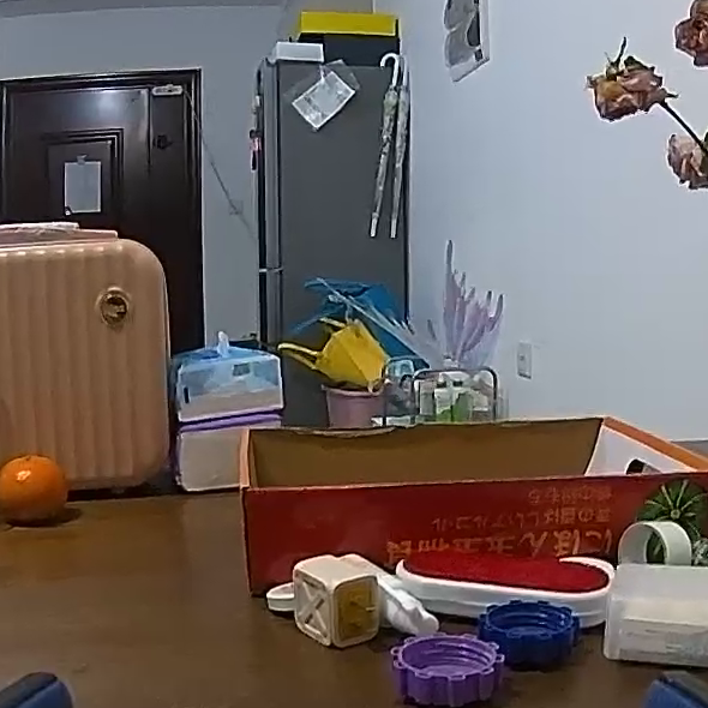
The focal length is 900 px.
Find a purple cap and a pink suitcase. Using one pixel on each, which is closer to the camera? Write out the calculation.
Purple cap: pixel (441, 669), depth ≈ 41.7 cm
Pink suitcase: pixel (67, 322), depth ≈ 77.3 cm
Depths: 41.7 < 77.3
Closer: purple cap
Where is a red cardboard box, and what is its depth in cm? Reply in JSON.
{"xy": [528, 490], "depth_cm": 57.3}
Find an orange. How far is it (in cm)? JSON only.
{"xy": [35, 490], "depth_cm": 71.9}
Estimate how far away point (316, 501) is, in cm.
55.5
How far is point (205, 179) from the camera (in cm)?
492.1
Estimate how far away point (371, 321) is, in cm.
304.1
